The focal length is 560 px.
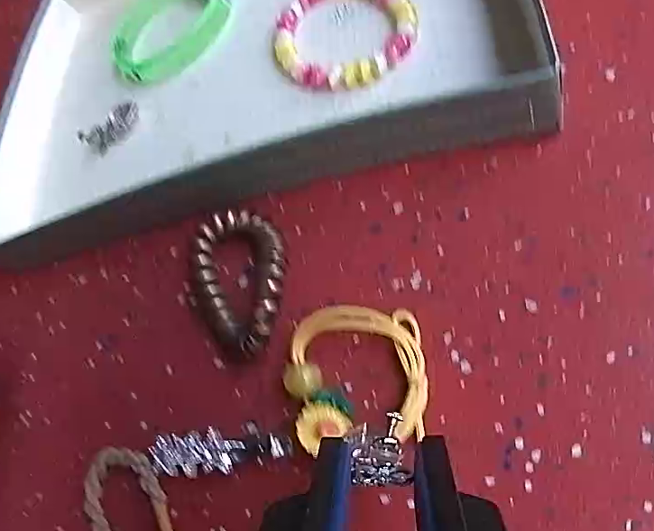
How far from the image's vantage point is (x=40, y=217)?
0.930 feet

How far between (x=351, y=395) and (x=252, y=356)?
0.04 metres

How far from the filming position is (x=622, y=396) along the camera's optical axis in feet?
0.49

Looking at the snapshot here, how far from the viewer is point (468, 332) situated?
175 mm

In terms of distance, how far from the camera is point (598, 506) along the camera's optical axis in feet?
0.46

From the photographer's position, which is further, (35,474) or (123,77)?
(123,77)

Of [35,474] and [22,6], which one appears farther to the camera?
[22,6]

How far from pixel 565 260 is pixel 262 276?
0.11 m

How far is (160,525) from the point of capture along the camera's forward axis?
7.51 inches

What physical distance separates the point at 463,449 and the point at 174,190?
0.14m

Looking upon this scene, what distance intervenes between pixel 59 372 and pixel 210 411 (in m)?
0.10

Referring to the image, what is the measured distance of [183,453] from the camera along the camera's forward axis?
195 mm

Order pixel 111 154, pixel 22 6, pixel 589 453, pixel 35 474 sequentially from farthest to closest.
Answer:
pixel 22 6
pixel 111 154
pixel 35 474
pixel 589 453

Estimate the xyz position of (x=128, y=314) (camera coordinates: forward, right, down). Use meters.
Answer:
(0.236, -0.089, 0.020)

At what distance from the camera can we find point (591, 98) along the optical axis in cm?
18.4

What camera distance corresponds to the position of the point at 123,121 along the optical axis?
26.6 cm

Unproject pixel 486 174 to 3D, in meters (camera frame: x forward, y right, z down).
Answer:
(0.191, 0.056, -0.033)

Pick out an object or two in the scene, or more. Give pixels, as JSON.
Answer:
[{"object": "yellow cord bracelet", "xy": [366, 360]}, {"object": "braided tan ring", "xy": [132, 517]}, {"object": "silver chain", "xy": [380, 463]}]
